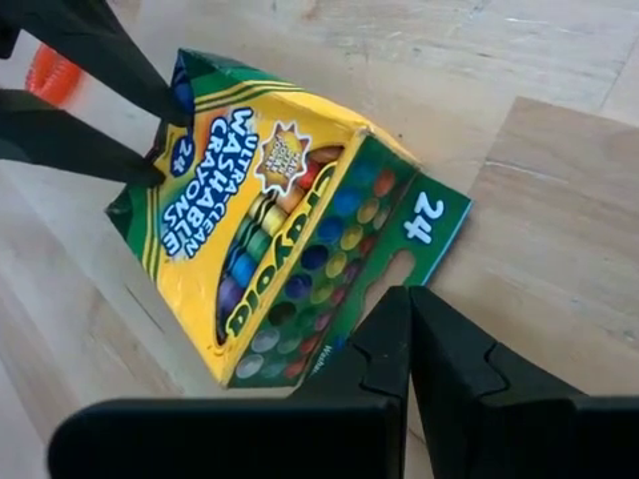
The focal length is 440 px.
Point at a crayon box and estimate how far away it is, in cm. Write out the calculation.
Position in the image: (294, 198)
Edges: (210, 372), (336, 104)
Span in the image = √((336 − 210)² + (372 − 104)²) = 296 px
Actual span ≈ 7.6 cm
Distance from the camera = focal length × actual span / span in the image = 440 × 7.6 / 296 = 11.3 cm
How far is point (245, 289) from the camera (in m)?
0.113
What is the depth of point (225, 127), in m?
0.137
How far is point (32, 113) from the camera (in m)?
0.147
